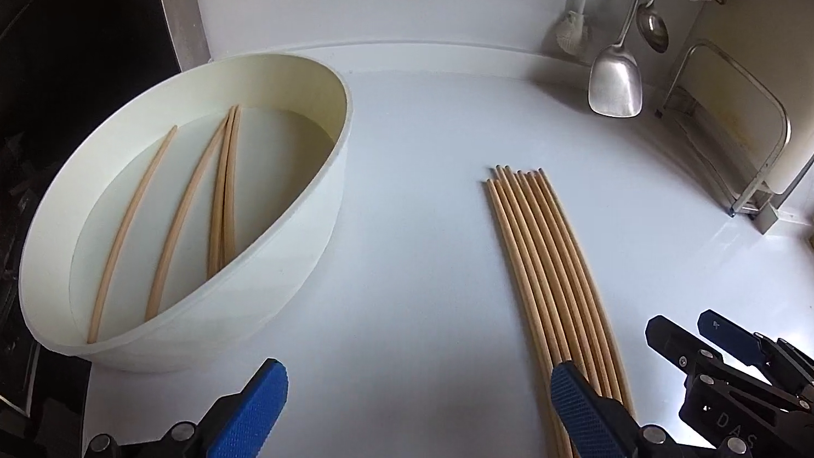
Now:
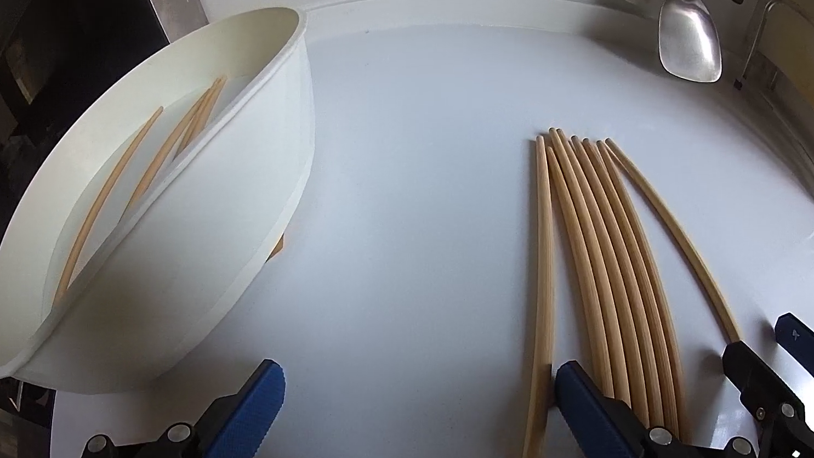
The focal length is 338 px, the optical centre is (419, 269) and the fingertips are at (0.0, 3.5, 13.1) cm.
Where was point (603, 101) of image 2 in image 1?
[539, 141]
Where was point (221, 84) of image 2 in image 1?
[238, 113]
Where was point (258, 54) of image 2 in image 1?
[272, 90]
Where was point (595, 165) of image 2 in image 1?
[534, 193]
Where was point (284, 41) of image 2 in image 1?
[304, 86]
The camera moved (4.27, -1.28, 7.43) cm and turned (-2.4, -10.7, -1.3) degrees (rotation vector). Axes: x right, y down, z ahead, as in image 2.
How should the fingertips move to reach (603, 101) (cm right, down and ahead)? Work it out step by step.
In image 1: (539, 141)
Lens distortion: too large to triangulate
Depth ≈ 19.9 cm
Right of the camera ≈ 13.5 cm
Down from the camera ≈ -12.3 cm
Offset = (right, down, depth) - fingertips = (13.5, -12.3, 19.9) - (0.0, 3.5, 13.1) = (13.5, -15.8, 6.8) cm
If I closed now, would that point be between the fingertips? no
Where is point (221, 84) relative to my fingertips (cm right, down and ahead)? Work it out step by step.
In image 1: (238, 113)
Lens distortion: too large to triangulate
Depth ≈ 21.0 cm
Right of the camera ≈ -16.2 cm
Down from the camera ≈ -15.1 cm
Offset = (right, down, depth) - fingertips = (-16.2, -15.1, 21.0) - (0.0, 3.5, 13.1) = (-16.2, -18.6, 7.9) cm
If I closed now, would that point be between the fingertips? no
